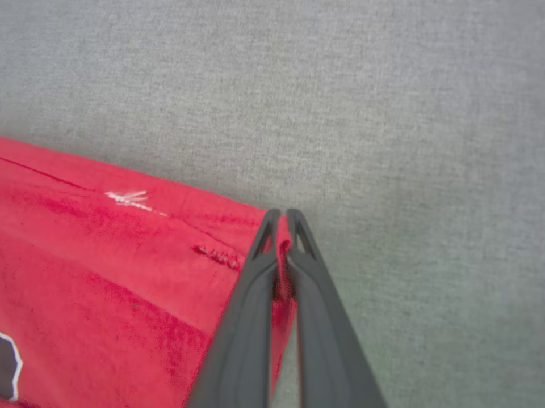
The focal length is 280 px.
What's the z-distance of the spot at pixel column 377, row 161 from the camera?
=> Depth: 13.1 cm.
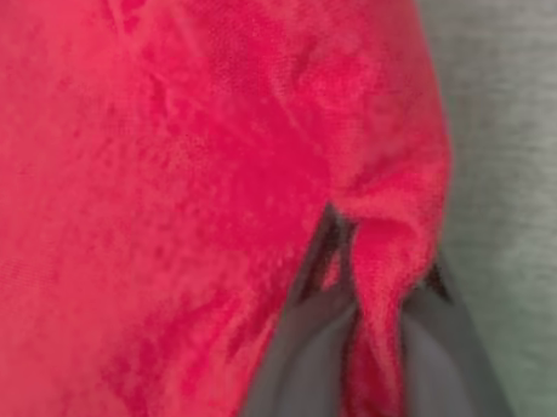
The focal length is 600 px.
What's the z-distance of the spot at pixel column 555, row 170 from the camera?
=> Depth: 9.2 cm.
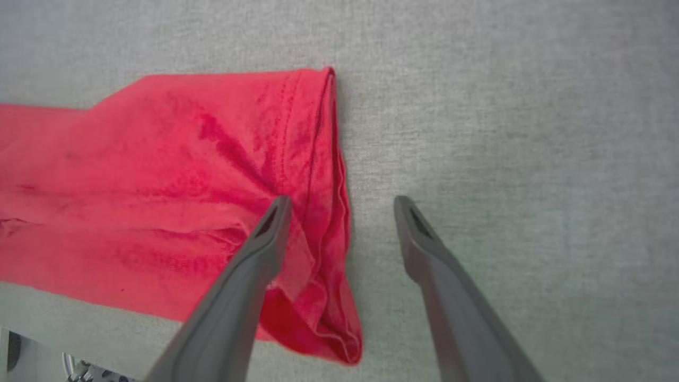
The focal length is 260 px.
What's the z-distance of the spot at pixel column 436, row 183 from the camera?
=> Depth: 11.3 cm.
